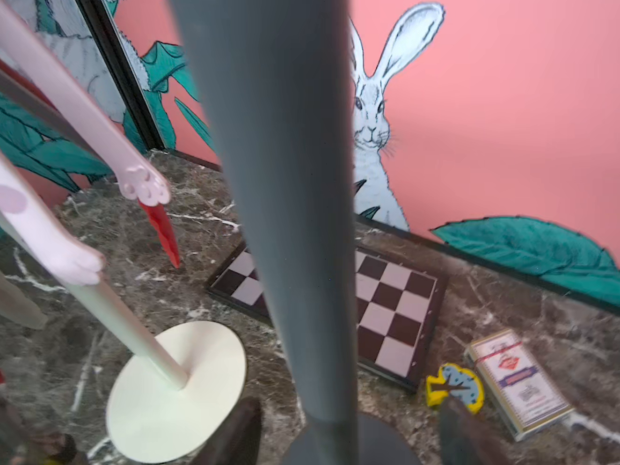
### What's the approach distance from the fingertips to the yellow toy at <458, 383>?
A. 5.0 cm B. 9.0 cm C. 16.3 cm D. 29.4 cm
C. 16.3 cm

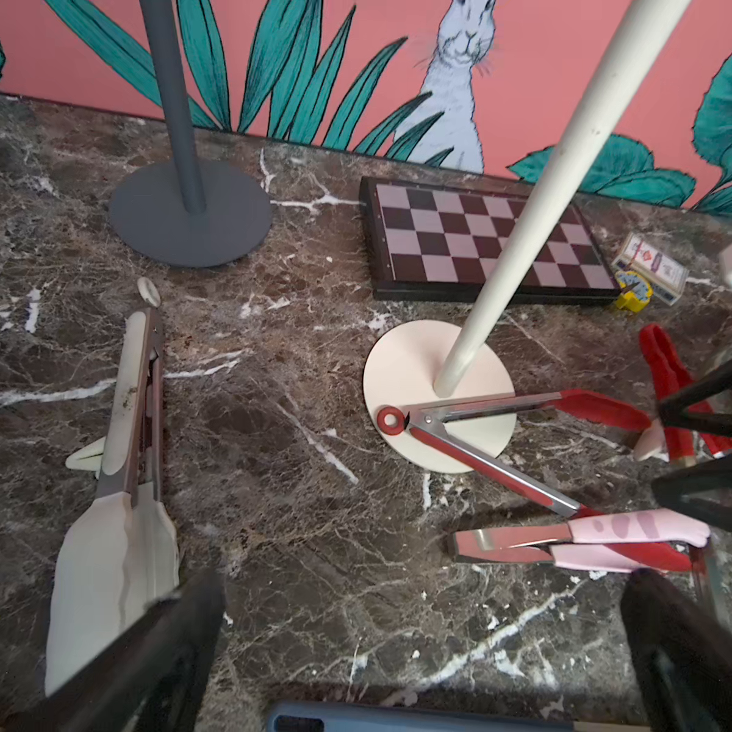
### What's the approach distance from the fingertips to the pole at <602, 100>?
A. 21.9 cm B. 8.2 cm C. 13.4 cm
C. 13.4 cm

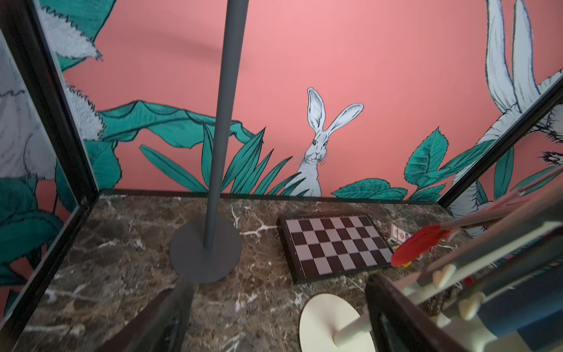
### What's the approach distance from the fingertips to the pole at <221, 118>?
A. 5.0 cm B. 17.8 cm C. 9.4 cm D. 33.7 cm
B. 17.8 cm

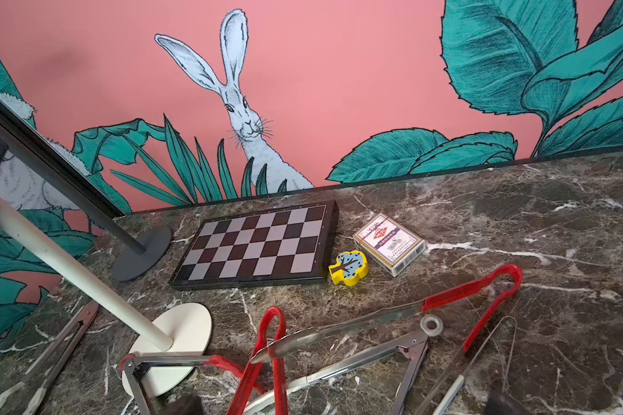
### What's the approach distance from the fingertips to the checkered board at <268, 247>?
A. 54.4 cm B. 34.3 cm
B. 34.3 cm

